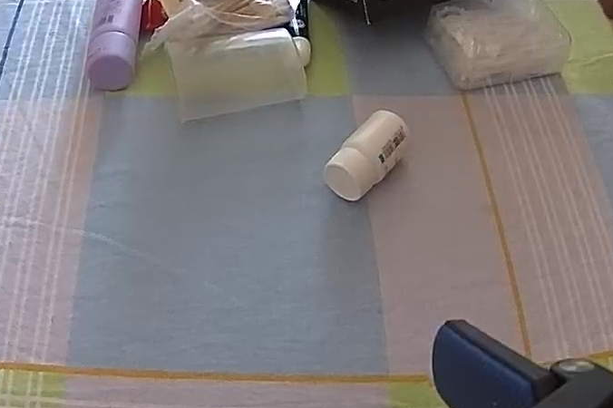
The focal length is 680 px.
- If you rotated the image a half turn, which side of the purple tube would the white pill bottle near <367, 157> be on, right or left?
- left
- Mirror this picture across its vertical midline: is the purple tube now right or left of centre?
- right
